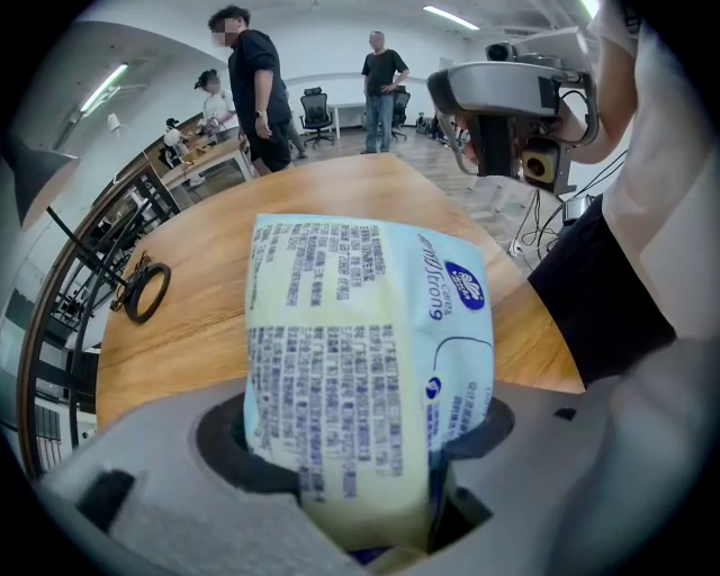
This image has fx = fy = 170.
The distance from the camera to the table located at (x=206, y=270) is 10.3 inches.
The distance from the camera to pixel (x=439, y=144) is 104.8 inches.
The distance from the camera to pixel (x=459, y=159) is 5.0 inches.
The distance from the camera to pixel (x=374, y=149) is 83.3 inches.
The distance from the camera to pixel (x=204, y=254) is 11.2 inches.
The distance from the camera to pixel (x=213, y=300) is 8.9 inches.
